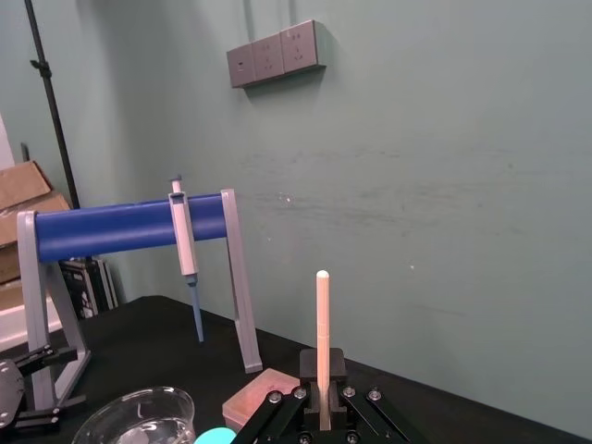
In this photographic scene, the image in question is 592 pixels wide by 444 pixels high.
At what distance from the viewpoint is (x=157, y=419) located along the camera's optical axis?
0.340 m

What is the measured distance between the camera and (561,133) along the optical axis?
559mm

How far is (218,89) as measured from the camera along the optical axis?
0.987 meters

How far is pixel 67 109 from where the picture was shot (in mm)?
1572

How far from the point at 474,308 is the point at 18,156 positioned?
8.331ft

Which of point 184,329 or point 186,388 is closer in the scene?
point 186,388

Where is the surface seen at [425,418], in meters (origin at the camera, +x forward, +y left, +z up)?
(0.433, -0.150, -0.229)

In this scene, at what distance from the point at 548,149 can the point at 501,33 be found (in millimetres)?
200

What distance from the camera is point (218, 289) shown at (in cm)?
121.2

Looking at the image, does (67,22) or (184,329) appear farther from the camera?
(67,22)

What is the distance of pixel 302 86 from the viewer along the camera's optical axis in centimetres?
82.4

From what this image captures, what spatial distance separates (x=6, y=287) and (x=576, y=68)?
1.938 meters

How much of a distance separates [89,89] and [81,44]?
0.160 metres

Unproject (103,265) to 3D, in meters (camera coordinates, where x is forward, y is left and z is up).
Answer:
(1.596, 0.866, -0.168)

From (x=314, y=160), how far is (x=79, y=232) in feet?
1.683

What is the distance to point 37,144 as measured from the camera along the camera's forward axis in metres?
1.928

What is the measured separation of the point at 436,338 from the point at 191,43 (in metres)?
0.987

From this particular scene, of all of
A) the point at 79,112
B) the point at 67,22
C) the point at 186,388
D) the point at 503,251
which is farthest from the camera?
the point at 79,112

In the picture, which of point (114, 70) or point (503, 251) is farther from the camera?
point (114, 70)

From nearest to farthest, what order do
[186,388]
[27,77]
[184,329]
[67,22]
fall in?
[186,388] < [184,329] < [67,22] < [27,77]

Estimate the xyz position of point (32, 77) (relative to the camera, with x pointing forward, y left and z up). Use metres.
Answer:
(1.749, 1.293, 0.731)

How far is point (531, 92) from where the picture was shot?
1.870ft

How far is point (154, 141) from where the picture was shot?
48.45 inches
